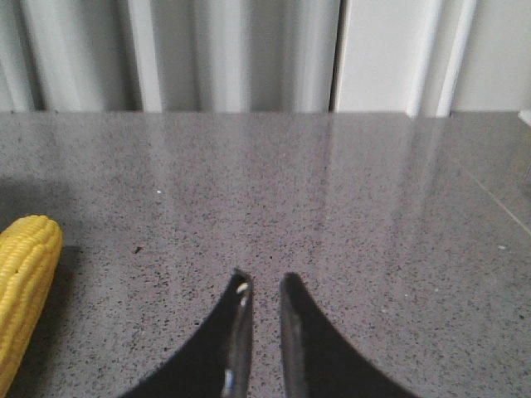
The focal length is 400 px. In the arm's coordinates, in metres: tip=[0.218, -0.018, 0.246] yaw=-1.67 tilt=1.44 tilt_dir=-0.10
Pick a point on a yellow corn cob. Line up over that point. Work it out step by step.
Yellow corn cob: at (31, 240)
Going straight down, the gripper lands: below the picture
Gap right in the picture ≈ -0.158 m
Gap up in the picture ≈ 0.143 m
Picture right, in the arm's axes = (cos(yaw), sin(yaw)) = (cos(-1.67), sin(-1.67)) = (-0.099, -0.995)
Picture up, in the arm's axes = (-sin(yaw), cos(yaw)) = (0.995, -0.099)
Move = gap right × picture right + gap up × picture up = -0.158 × (-0.099, -0.995) + 0.143 × (0.995, -0.099) = (0.158, 0.143) m
New position = tip + move = (0.218, -0.018) + (0.158, 0.143) = (0.376, 0.125) m
Length of the move = √(0.158² + 0.143²) = 0.213 m
Lined up to begin with (within 0.02 m)? 0.213 ≥ 0.02, so no
